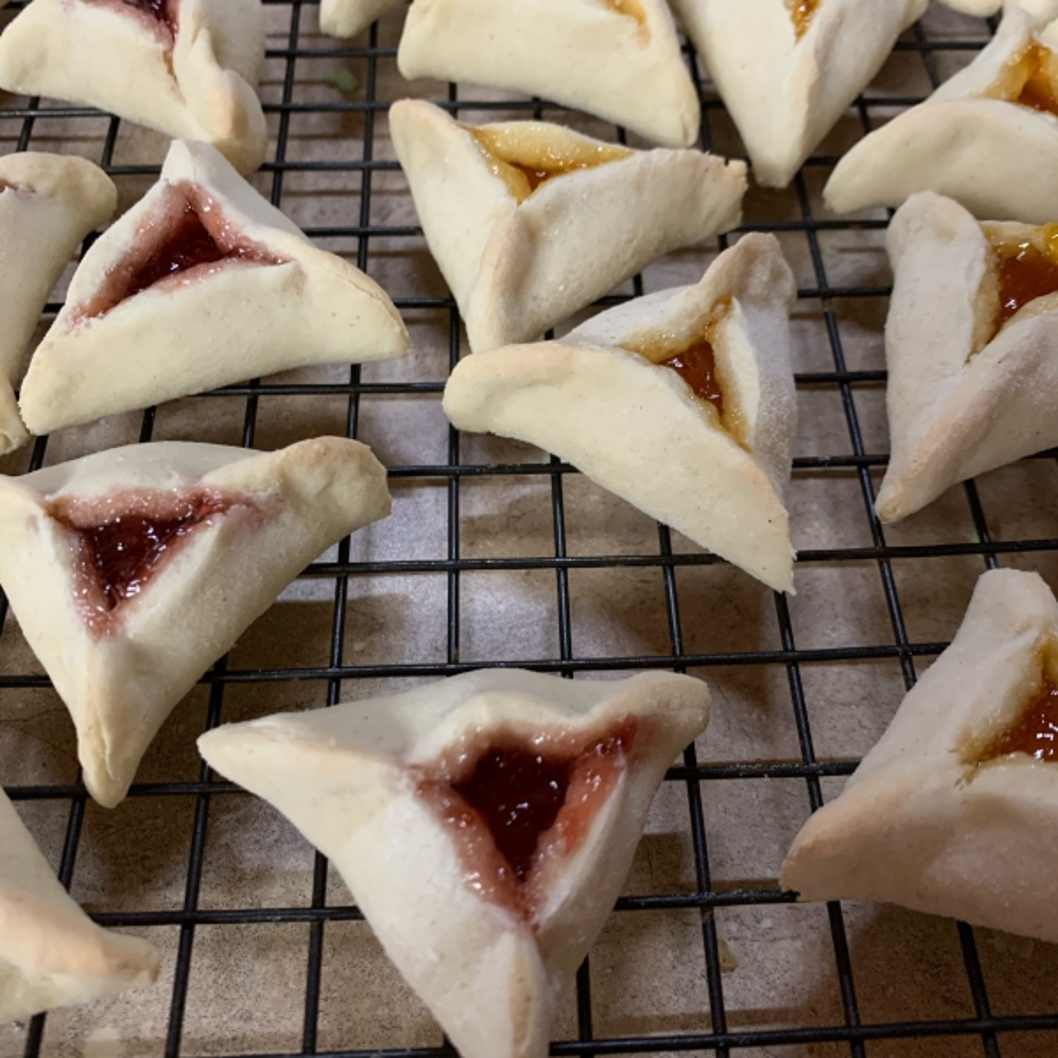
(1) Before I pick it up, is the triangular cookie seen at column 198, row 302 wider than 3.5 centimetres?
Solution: yes
